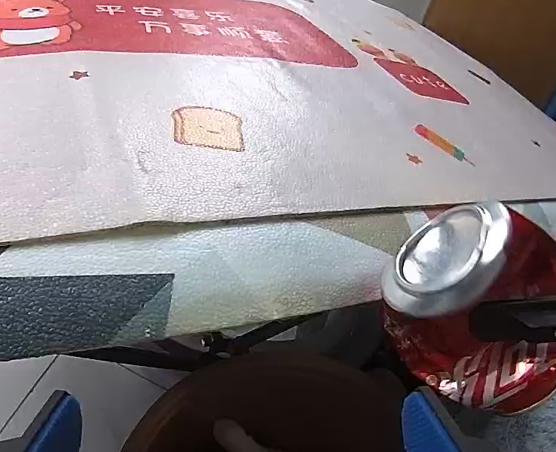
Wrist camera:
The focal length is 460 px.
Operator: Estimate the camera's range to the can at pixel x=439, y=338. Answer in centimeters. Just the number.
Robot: 19.5
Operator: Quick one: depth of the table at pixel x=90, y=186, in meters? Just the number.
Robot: 0.191
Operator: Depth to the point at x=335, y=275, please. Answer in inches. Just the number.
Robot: 8.2
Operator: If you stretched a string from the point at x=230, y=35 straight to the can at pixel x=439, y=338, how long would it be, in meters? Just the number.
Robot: 0.308
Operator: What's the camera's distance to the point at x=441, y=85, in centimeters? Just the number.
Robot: 46.3
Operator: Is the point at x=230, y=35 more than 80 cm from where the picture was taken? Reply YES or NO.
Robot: NO
